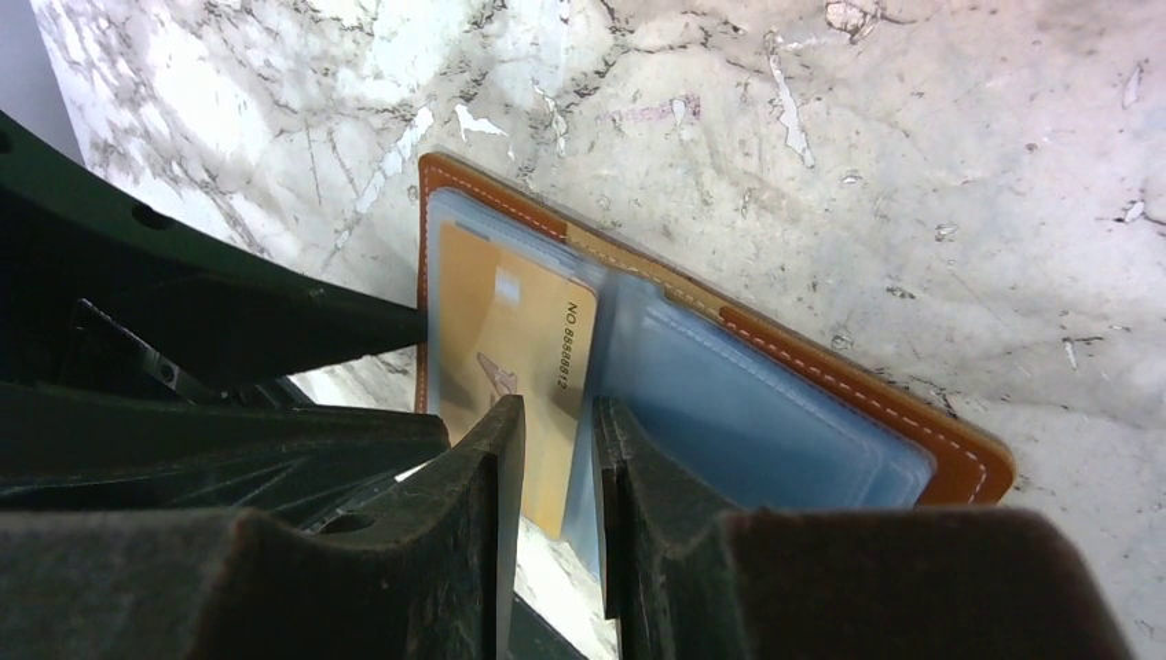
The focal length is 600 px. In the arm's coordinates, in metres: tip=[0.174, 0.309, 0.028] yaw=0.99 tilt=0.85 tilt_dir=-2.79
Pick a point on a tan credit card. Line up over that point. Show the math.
Tan credit card: pixel (516, 310)
Spot straight below the gripper: (572, 400)
Offset right in the picture ≈ -0.018 m
Offset up in the picture ≈ 0.020 m
Picture right, in the arm's axes = (cos(yaw), sin(yaw)) = (cos(0.99), sin(0.99)) = (0.549, 0.836)
Picture up, in the arm's axes = (-sin(yaw), cos(yaw)) = (-0.836, 0.549)
Move = offset right · picture right + offset up · picture up = -0.018 · (0.549, 0.836) + 0.020 · (-0.836, 0.549) = (-0.027, -0.004) m
Goal = tip + move = (0.174, 0.309) + (-0.027, -0.004) = (0.147, 0.305) m
Length of the move = √((-0.027)² + (-0.004)²) = 0.027 m
Lined up before moving (within 0.02 m)? 0.027 ≥ 0.02, so no
